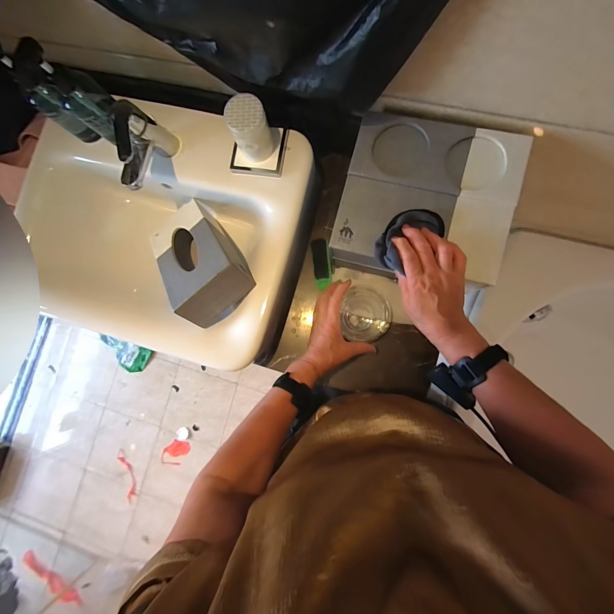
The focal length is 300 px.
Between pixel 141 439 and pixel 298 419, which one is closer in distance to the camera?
pixel 298 419

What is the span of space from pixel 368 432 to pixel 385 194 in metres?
0.339

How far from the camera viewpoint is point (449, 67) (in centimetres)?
37.9

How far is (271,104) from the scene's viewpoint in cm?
52.9

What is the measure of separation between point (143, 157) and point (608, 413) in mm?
1732

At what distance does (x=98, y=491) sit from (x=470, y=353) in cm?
163.6

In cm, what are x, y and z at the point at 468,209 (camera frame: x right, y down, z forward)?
(23.9, -14.3, 43.6)

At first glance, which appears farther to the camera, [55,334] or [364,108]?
[55,334]

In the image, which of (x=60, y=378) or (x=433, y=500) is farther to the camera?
(x=60, y=378)

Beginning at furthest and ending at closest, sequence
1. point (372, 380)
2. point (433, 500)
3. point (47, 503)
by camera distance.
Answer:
point (47, 503), point (372, 380), point (433, 500)

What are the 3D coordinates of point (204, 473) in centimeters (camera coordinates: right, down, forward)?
(-12.1, 19.8, 35.1)

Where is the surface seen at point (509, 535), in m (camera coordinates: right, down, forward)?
(0.121, 0.136, 0.176)

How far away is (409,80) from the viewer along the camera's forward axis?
412mm

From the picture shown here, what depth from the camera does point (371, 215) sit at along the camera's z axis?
1.502ft

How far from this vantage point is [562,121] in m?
0.402

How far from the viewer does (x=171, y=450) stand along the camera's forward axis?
4.483 feet

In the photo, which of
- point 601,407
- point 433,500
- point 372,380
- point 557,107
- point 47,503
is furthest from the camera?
point 47,503

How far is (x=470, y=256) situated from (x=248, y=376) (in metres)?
1.109

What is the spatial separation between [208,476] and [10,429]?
1771 millimetres

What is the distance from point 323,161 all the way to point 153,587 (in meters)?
0.657

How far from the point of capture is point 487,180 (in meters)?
0.431

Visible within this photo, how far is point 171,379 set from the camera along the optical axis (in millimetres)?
1409

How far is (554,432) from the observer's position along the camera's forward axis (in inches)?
12.32
